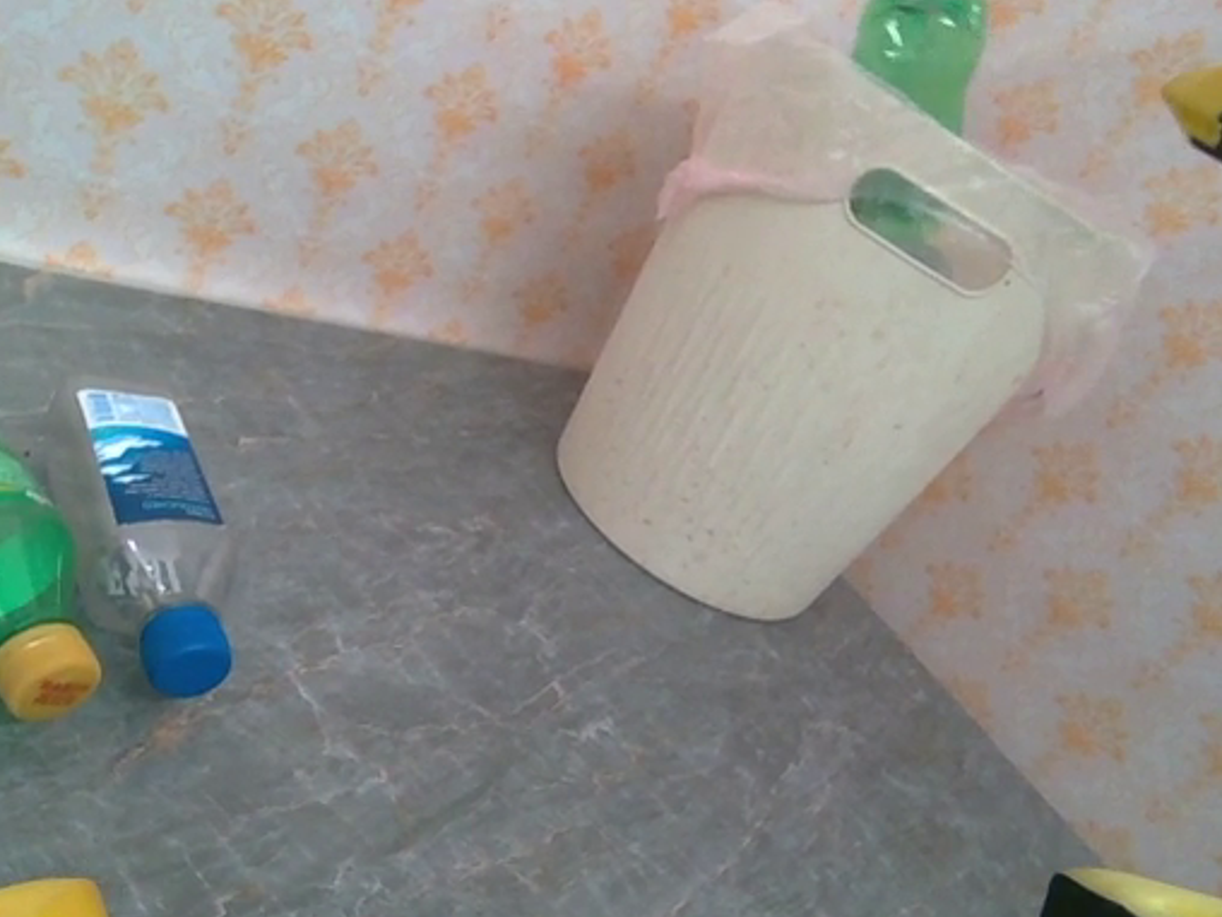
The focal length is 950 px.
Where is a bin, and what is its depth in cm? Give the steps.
Pixel: (821, 405)
Edges: (659, 576), (954, 133)
Size in the image = √((954 - 659)² + (576 - 133)²) = 532 px
True size ≈ 29.4 cm
Distance from the camera = focal length × true size / size in the image = 950 × 29.4 / 532 = 52.5 cm
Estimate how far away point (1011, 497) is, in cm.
73.4
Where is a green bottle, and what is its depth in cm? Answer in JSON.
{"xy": [922, 39], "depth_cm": 48.1}
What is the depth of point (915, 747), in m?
0.615
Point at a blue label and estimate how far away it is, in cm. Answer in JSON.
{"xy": [164, 475], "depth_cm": 37.4}
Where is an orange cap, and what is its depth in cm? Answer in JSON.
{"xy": [44, 672], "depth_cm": 29.9}
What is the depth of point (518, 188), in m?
0.721
